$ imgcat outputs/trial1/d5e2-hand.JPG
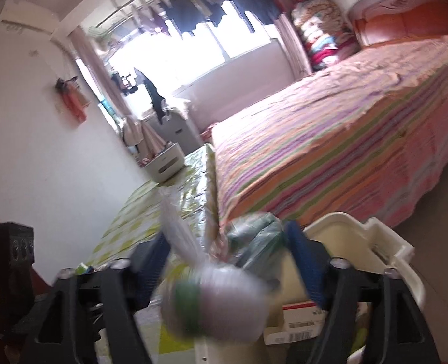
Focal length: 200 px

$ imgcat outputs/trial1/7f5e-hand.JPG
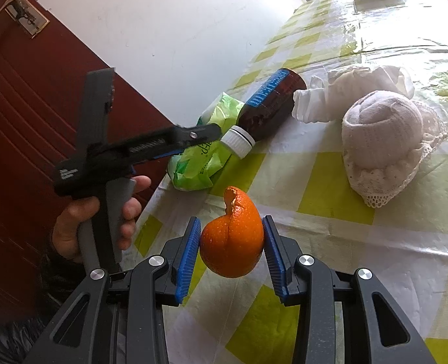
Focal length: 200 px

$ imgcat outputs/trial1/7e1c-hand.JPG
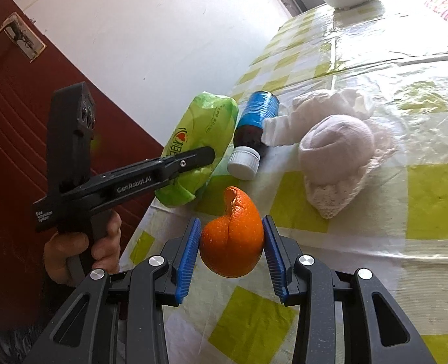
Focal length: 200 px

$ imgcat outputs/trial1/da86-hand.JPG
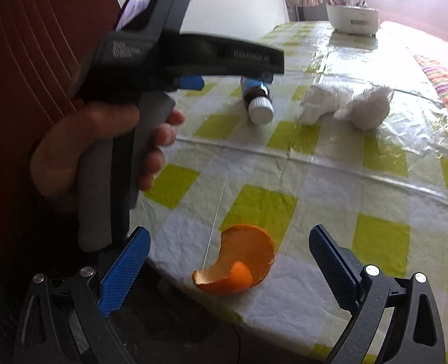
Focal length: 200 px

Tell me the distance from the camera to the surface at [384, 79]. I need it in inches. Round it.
10 inches
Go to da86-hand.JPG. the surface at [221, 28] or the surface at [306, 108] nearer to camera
the surface at [306, 108]
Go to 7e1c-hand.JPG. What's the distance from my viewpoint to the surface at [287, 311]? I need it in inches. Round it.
4 inches
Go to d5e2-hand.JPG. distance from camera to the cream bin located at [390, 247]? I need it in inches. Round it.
5 inches
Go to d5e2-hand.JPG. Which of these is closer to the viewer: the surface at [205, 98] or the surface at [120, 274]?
the surface at [120, 274]
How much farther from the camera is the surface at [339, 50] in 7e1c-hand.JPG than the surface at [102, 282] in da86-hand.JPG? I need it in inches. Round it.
7 inches
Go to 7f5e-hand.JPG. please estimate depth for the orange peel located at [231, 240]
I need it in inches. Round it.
4 inches
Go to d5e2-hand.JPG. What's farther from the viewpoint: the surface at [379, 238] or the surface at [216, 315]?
the surface at [379, 238]
